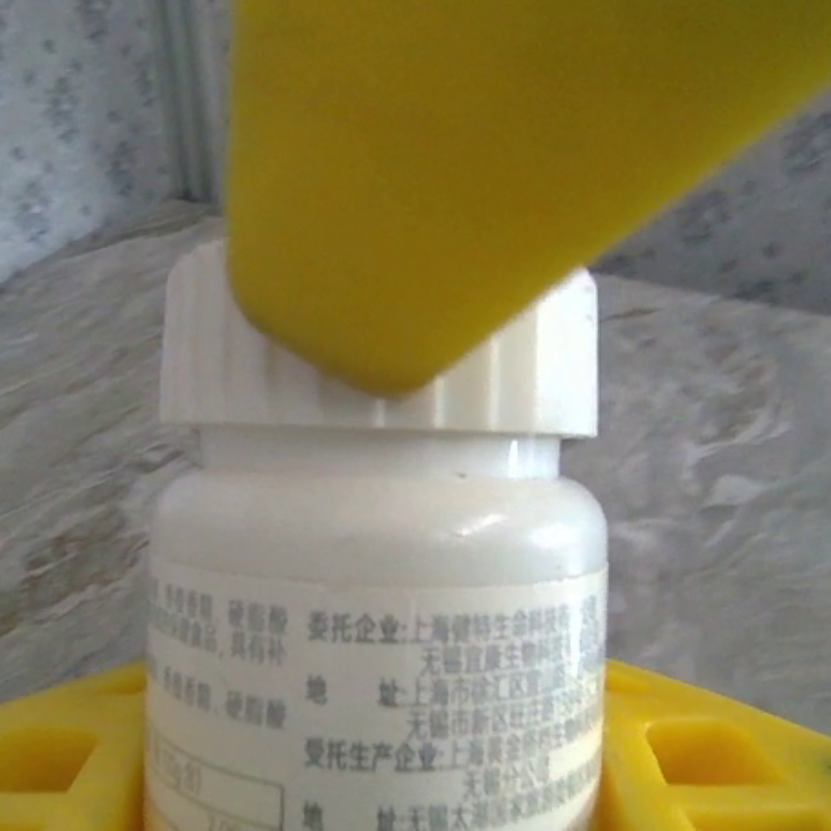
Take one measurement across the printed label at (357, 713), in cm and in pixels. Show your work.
True size ~ 3.7 cm
Edges: (154, 709), (602, 718)
Size in the image = sqrt((602 - 154)**2 + (718 - 709)**2) = 448 px
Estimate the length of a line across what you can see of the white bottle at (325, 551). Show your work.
True size ~ 3.9 cm
Edges: (150, 549), (605, 556)
Size in the image = sqrt((605 - 150)**2 + (556 - 549)**2) = 455 px
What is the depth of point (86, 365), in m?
0.45
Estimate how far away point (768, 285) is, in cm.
58.6
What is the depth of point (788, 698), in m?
0.27
